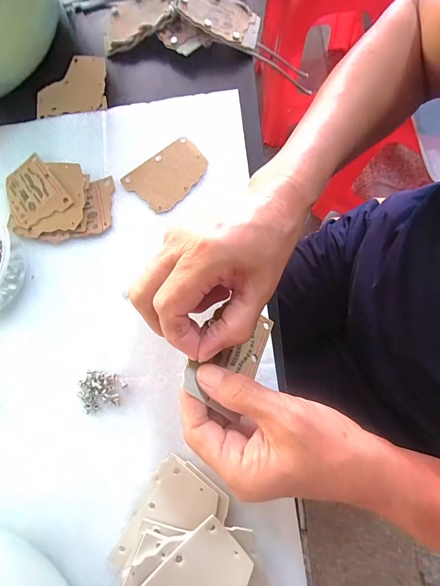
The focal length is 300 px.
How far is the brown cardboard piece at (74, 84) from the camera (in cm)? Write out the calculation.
Edge pixels: (36, 97), (106, 97)
True size ≈ 7.7 cm
Size in pixels = 106 - 36 = 70 px
Depth = focal length × true size / size in pixels = 300 × 7.7 / 70 = 33.0 cm
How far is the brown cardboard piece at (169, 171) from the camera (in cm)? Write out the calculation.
Edge pixels: (127, 191), (194, 144)
True size ≈ 7.9 cm
Size in pixels = √((194 - 127)² + (191 - 144)²) = 82 px
Depth = focal length × true size / size in pixels = 300 × 7.9 / 82 = 28.9 cm
